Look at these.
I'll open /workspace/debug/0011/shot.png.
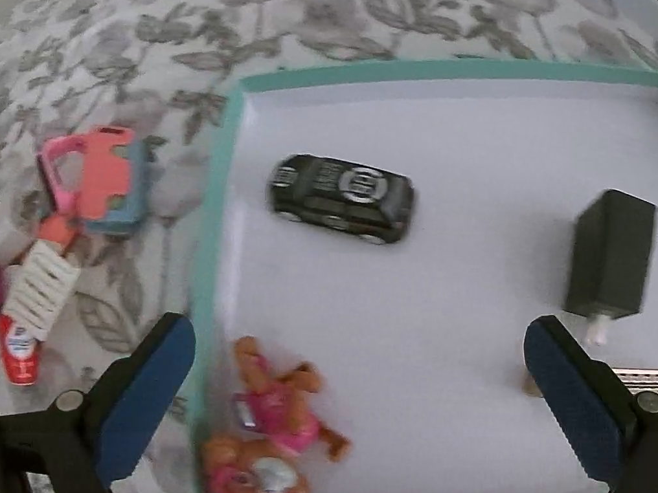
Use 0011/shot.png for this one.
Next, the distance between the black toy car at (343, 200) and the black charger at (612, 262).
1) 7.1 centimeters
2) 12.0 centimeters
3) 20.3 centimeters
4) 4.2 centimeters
2
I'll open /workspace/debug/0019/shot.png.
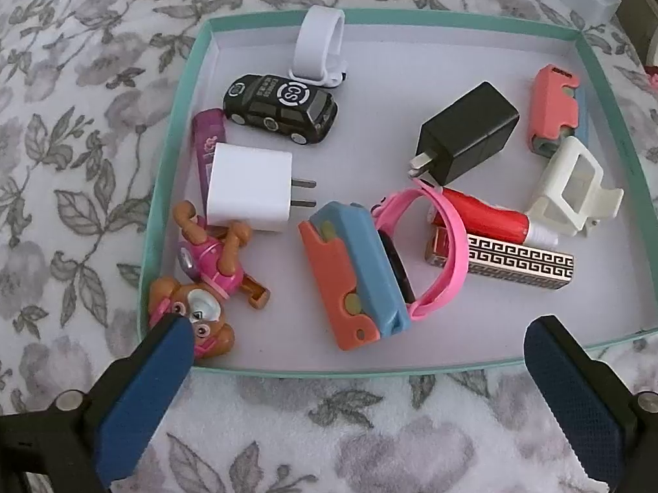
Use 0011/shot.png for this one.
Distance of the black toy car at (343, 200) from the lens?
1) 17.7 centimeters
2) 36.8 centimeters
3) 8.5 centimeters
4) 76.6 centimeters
1
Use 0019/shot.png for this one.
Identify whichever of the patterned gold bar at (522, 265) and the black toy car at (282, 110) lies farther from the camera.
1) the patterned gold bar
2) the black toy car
2
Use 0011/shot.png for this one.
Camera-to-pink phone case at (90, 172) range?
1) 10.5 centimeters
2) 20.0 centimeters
2
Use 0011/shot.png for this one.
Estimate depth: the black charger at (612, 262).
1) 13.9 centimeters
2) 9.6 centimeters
1
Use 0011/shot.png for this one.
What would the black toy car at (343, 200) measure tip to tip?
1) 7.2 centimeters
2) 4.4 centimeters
1
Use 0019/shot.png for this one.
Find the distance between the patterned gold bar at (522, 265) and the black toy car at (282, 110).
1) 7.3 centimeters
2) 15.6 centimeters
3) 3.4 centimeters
2
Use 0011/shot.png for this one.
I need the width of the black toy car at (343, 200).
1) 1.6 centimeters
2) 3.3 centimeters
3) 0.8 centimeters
2
